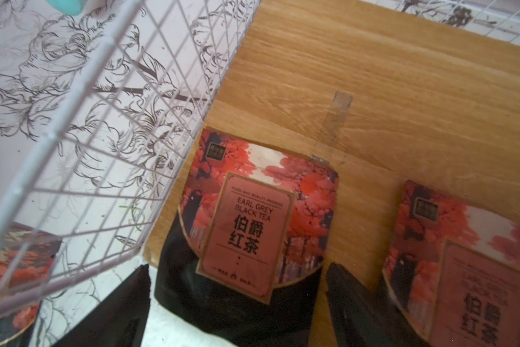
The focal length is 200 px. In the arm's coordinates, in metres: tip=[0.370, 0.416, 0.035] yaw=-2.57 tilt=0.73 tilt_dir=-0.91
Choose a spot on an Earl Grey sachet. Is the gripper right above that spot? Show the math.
Earl Grey sachet: at (251, 223)
Going straight down, the gripper lands at: (240, 275)
Offset right in the image: about 0.006 m
Offset up in the image: about 0.024 m
Image right, in the arm's axes = (cos(yaw), sin(yaw)) = (cos(-2.57), sin(-2.57)) = (-0.841, -0.541)
Image up, in the arm's axes = (-sin(yaw), cos(yaw)) = (0.541, -0.841)
Move = offset right * image right + offset up * image up = 0.006 * (-0.841, -0.541) + 0.024 * (0.541, -0.841) = (0.008, -0.023) m
Target = tip + move = (0.370, 0.416) + (0.008, -0.023) = (0.378, 0.393) m
Distance to move = sqrt(0.008^2 + (-0.023)^2) = 0.024 m
Lined up (within 0.02 m)? 0.024 >= 0.02, so no
